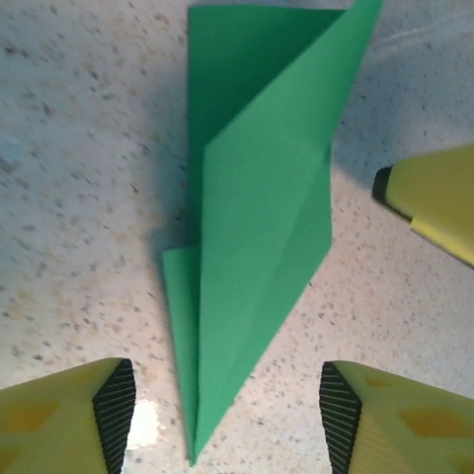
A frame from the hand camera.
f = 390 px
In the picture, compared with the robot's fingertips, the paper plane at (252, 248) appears higher.
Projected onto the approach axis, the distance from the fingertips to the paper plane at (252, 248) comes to 0.06 meters.
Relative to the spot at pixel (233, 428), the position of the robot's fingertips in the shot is higher.
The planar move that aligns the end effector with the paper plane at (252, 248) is 0.01 meters right and 0.00 meters up.
